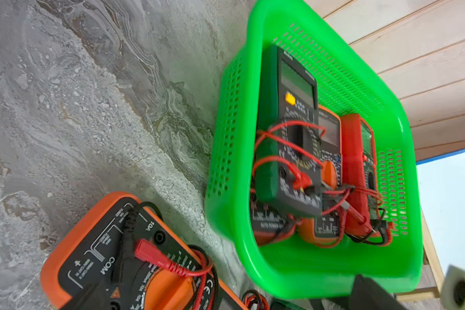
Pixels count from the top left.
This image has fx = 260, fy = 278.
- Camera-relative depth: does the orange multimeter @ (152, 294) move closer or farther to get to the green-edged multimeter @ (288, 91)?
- farther
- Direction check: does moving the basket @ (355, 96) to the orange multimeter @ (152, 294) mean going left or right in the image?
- left
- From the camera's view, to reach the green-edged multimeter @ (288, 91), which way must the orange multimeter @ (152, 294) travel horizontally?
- right
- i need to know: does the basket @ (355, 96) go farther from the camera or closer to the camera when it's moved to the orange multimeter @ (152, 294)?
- closer
